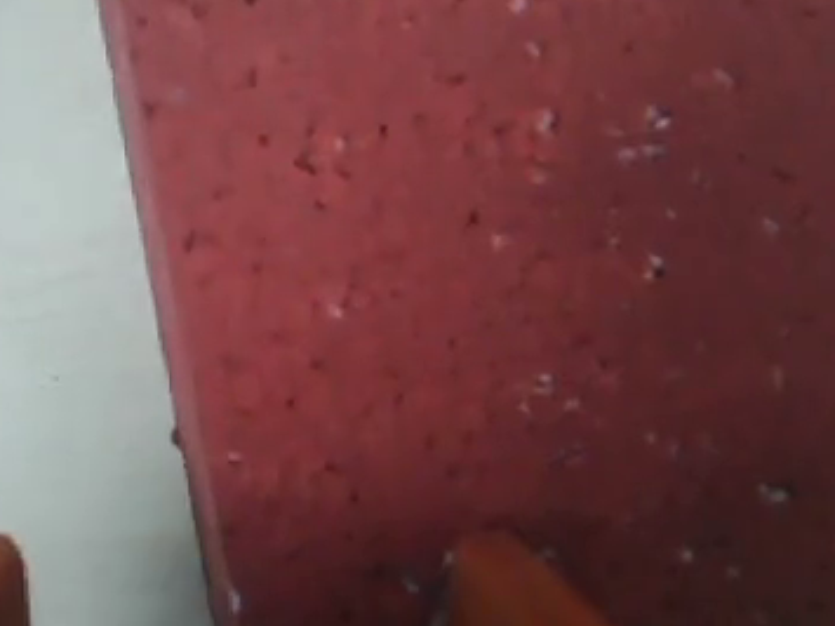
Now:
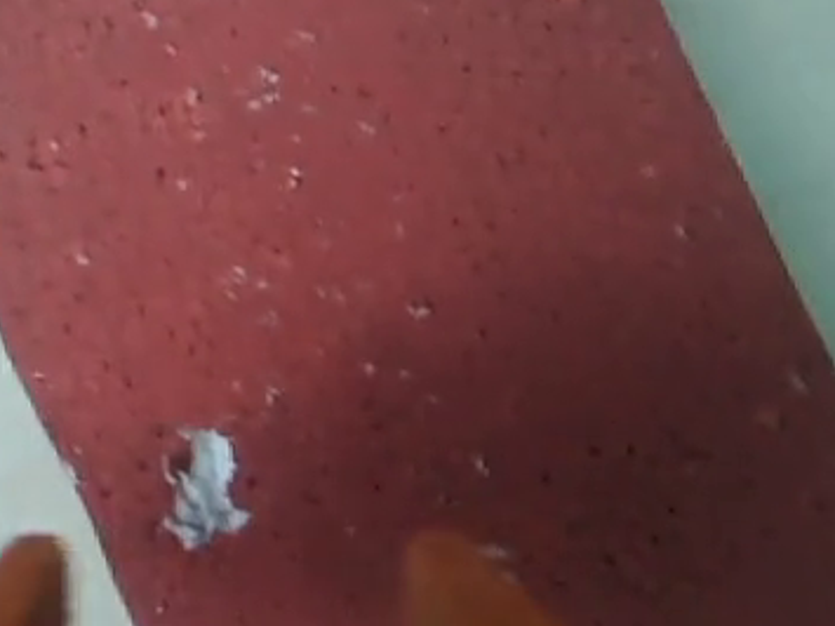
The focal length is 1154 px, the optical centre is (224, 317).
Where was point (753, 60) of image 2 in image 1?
out of view
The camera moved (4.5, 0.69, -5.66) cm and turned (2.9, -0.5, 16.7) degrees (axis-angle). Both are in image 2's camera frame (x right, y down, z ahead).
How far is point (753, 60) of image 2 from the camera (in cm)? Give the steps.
In image 1: out of view, so can't triangulate
Depth by eye ≈ 24.0 cm
